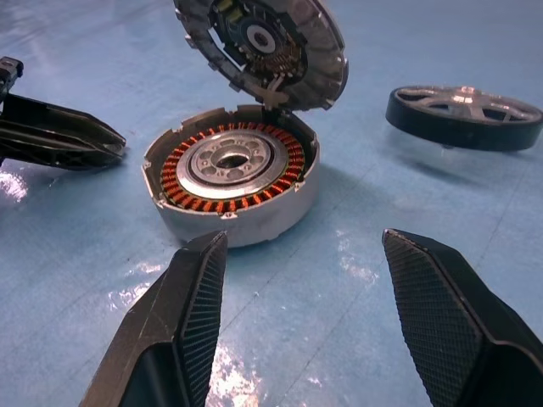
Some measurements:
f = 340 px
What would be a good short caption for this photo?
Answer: Motor-like parts on a blue surface
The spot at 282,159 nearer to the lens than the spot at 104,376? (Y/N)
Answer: N
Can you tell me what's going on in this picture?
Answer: A round grey part with a ring of copper-coloured coils sits on a shiny blue surface, with other round parts nearby and dark gripper fingers in the foreground.
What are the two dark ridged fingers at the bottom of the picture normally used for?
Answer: Gripping and holding objects
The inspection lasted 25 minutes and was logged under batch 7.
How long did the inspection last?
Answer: The inspection lasted 25 minutes.
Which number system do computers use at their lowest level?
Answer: Binary
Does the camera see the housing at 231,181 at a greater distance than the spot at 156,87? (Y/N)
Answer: N
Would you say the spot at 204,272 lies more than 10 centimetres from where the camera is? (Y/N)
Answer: N
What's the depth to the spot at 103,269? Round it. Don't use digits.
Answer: eighteen centimetres
